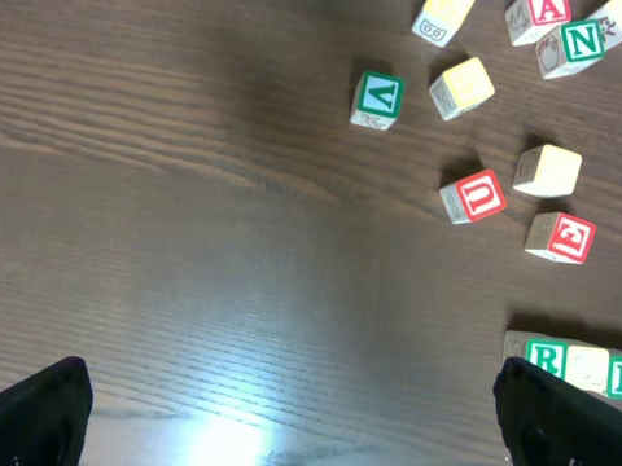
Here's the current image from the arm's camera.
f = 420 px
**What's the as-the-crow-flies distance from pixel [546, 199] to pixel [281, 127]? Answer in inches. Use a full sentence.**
Pixel [281, 127] lies at a distance from pixel [546, 199] of about 8.5 in.

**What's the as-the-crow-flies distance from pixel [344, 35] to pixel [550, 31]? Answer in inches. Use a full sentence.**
Pixel [550, 31] lies at a distance from pixel [344, 35] of about 6.0 in.

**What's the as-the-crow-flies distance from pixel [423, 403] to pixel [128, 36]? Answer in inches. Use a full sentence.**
Pixel [128, 36] lies at a distance from pixel [423, 403] of about 14.4 in.

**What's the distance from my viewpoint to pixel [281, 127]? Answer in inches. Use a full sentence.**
The camera sees pixel [281, 127] at a depth of 12.8 in.

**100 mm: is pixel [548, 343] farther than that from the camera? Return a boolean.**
true

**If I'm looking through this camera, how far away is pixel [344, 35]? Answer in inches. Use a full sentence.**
The camera is separated from pixel [344, 35] by 13.1 in.

